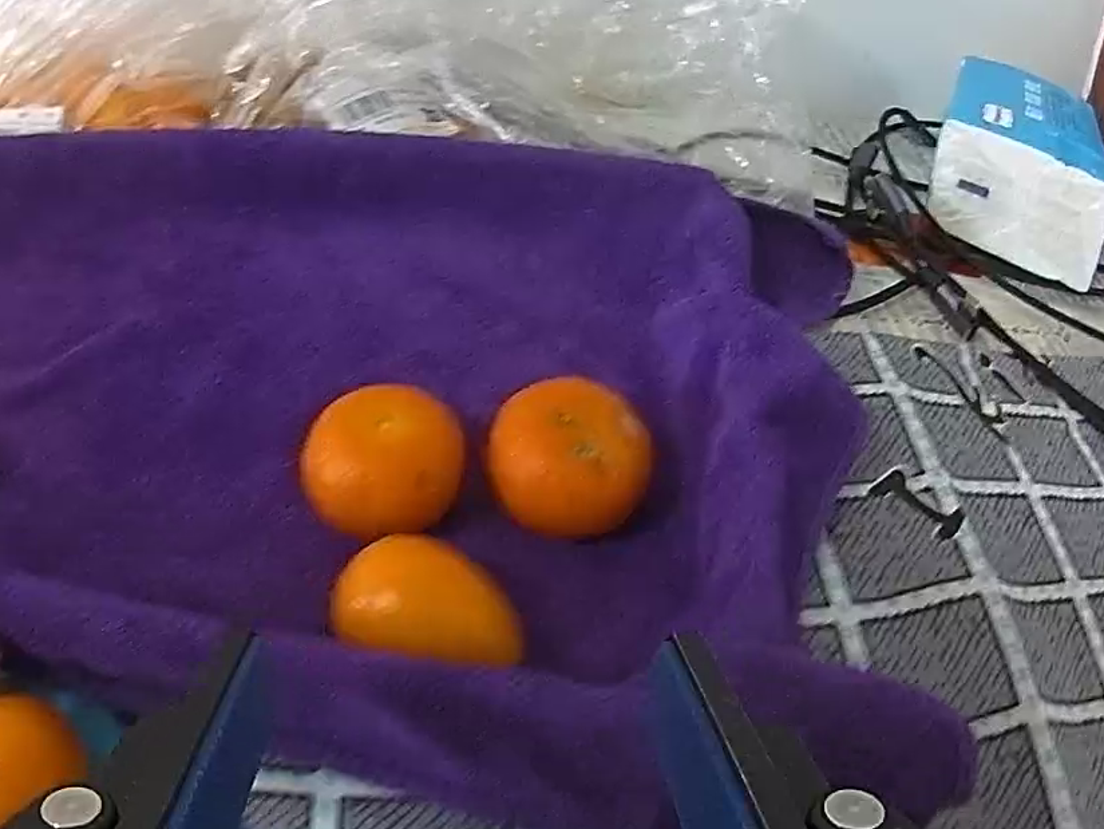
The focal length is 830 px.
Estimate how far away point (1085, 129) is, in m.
0.298
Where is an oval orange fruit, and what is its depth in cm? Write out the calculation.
Location: (411, 592)
Edge pixels: (336, 581), (516, 613)
Size in the image = sqrt((516 - 336)^2 + (613 - 581)^2) = 183 px
Physical size ≈ 3.9 cm
Depth = focal length * physical size / size in the image = 830 * 3.9 / 183 = 17.7 cm
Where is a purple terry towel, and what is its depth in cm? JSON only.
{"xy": [143, 315], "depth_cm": 27.1}
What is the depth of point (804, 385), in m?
0.199
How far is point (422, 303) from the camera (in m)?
0.274
